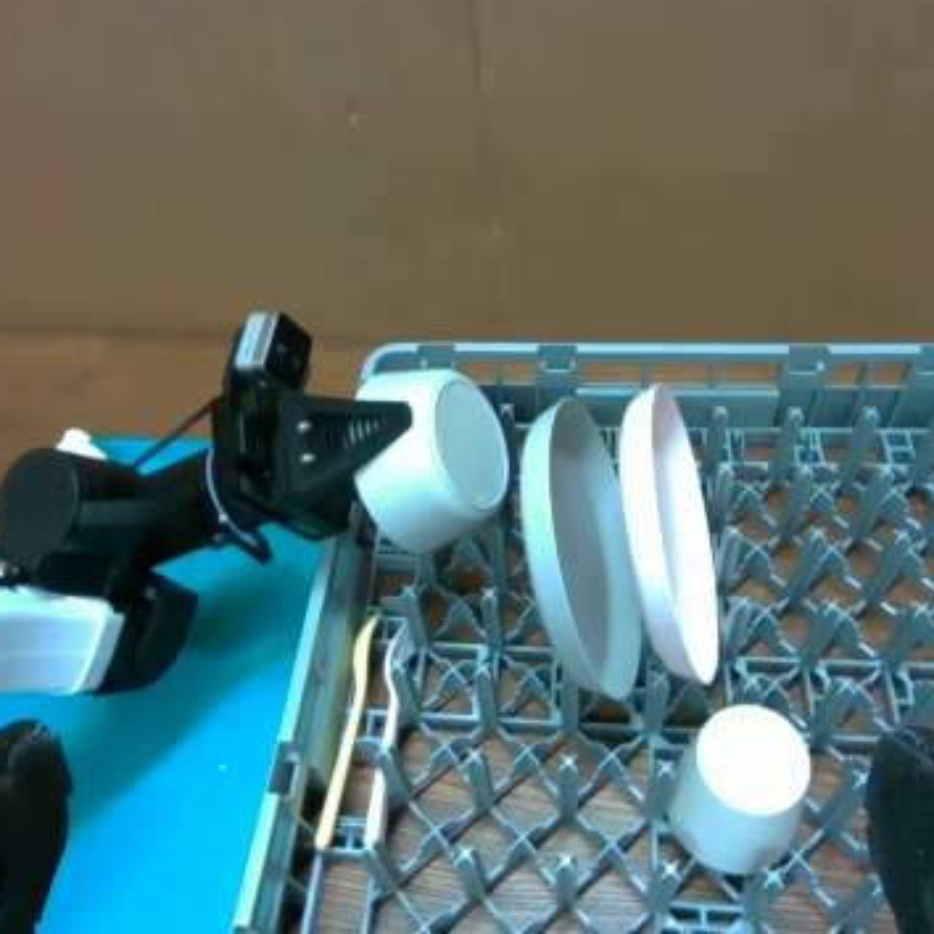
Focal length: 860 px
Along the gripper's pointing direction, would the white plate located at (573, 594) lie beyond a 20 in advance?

no

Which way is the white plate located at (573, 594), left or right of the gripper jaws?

Right, no doubt.

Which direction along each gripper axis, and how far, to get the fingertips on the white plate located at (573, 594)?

Go 2.4 in right, 8.1 in down and 13.5 in forward.

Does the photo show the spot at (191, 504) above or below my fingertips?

The spot at (191, 504) appears above the fingertips in the photo.

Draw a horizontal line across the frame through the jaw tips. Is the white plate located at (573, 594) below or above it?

In the frame, the white plate located at (573, 594) is above the jaw tips.

